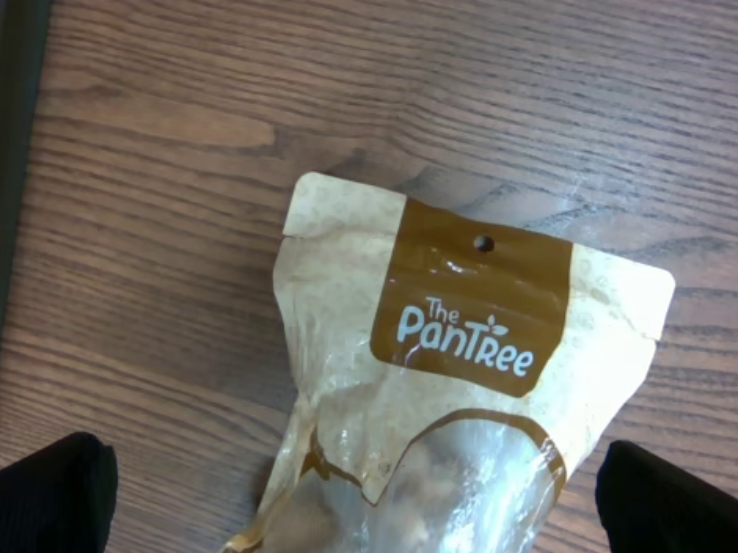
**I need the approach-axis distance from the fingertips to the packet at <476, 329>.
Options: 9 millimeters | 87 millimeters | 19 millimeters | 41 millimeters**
87 millimeters

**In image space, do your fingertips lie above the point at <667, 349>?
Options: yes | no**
no

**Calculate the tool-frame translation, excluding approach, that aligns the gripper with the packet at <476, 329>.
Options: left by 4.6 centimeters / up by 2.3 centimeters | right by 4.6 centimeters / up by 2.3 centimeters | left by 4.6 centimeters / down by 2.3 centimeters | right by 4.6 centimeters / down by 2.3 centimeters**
right by 4.6 centimeters / down by 2.3 centimeters

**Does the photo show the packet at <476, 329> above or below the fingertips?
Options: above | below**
above

